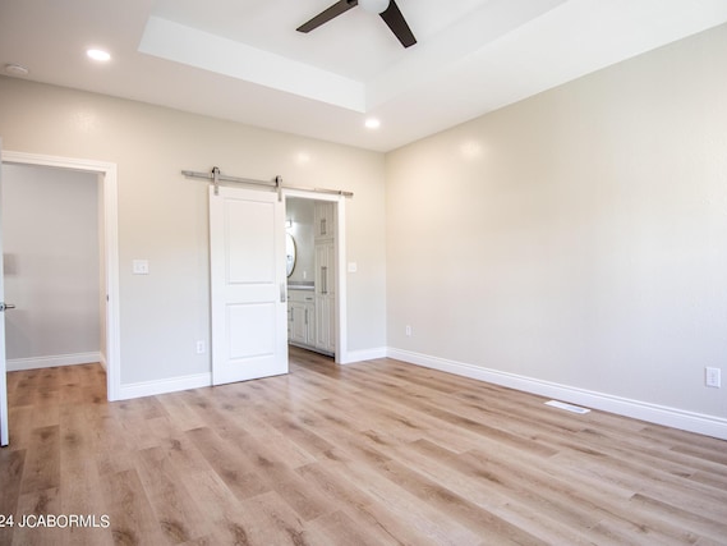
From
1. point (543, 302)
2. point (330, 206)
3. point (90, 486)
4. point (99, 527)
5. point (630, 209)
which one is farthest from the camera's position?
point (330, 206)

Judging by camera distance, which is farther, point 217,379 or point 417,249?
point 417,249

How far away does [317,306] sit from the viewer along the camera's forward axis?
582 cm

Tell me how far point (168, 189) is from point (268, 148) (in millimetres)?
1164

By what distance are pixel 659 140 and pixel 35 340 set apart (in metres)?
6.87

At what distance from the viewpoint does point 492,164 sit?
13.6 feet

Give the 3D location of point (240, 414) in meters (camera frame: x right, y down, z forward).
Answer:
(-0.98, 1.13, 3.38)

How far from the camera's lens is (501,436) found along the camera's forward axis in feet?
9.24

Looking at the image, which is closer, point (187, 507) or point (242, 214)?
point (187, 507)

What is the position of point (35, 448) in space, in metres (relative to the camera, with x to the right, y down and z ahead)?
(-2.14, 1.14, 2.79)

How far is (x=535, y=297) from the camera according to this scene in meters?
3.77

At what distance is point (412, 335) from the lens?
520 centimetres

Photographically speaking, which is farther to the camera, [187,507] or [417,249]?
[417,249]

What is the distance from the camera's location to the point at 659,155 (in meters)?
2.95

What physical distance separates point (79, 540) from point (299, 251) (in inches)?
194

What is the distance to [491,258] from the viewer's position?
4174mm

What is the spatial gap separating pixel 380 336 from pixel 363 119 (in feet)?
8.93

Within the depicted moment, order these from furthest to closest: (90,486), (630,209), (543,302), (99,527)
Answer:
(543,302)
(630,209)
(90,486)
(99,527)

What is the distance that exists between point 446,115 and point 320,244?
2395 mm

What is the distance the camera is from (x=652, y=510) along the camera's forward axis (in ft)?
6.29

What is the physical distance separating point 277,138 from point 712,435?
4.61m

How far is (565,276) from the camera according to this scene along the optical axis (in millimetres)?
3543

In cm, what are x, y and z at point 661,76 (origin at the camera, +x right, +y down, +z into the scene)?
(213, -141, 293)
